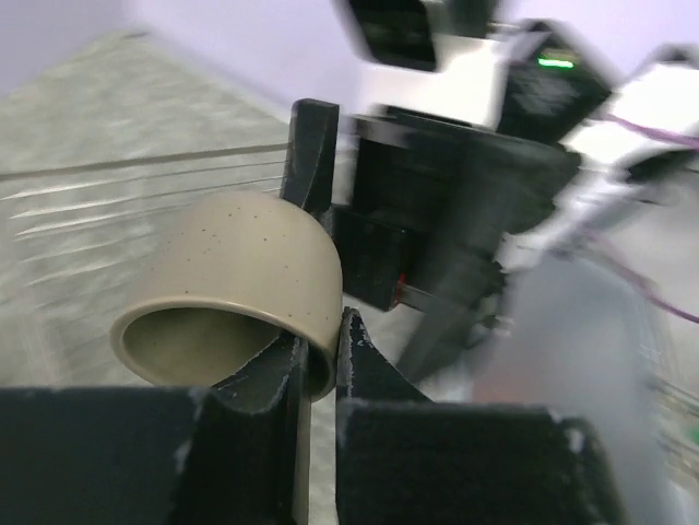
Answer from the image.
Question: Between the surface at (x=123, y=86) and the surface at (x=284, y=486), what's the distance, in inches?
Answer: 32.2 in

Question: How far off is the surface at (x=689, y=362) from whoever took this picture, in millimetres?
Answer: 937 mm

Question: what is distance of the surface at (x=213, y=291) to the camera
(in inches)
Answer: 4.2 in

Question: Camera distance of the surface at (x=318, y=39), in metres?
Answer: 0.769 m

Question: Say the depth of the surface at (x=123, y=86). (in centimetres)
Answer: 71.3 cm

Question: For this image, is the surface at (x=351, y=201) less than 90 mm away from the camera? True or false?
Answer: False

